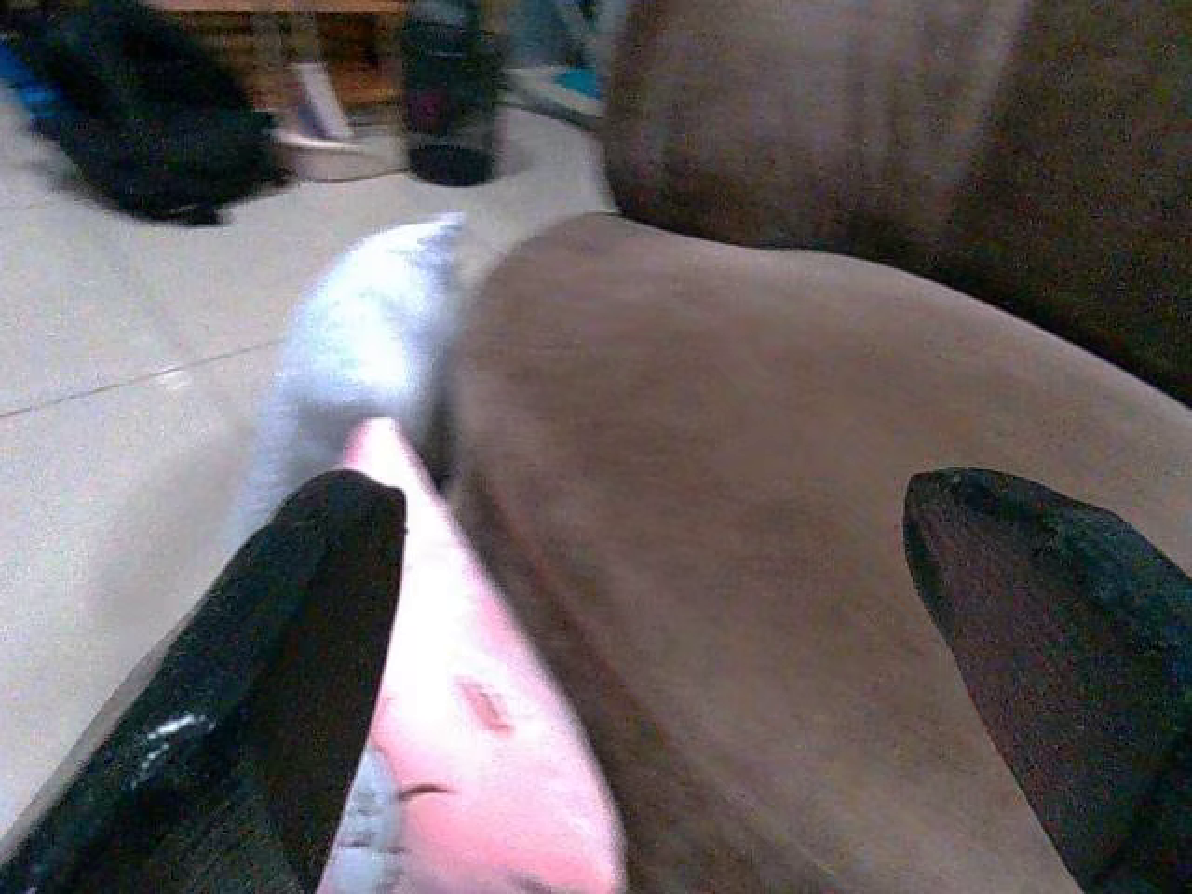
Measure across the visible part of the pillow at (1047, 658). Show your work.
True size ≈ 3.5 cm
Endpoints: (1047, 488), (1047, 831)
Apparent size = 831 − 488 = 343 px
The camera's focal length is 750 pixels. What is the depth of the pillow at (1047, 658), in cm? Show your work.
Depth = focal length × true size ÷ apparent size = 750 × 3.5 ÷ 343 = 7.7 cm
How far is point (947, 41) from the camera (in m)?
0.60
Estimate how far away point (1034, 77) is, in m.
0.59
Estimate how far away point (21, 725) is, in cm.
62.2
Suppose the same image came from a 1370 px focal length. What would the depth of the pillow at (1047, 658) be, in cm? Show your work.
Depth = focal length × true size ÷ apparent size = 1370 × 3.5 ÷ 343 = 14.0 cm
